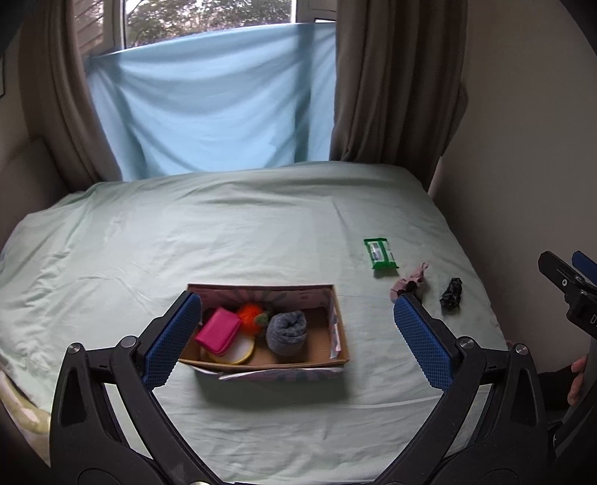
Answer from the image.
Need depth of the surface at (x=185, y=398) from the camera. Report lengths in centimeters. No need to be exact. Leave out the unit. 34
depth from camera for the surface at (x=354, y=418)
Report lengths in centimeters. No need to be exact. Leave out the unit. 33
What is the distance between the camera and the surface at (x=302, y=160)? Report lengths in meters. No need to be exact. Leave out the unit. 1.15
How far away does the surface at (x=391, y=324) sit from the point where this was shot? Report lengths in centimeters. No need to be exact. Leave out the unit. 48
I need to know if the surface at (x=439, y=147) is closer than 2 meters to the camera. Yes.
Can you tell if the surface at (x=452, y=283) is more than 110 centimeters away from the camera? No.
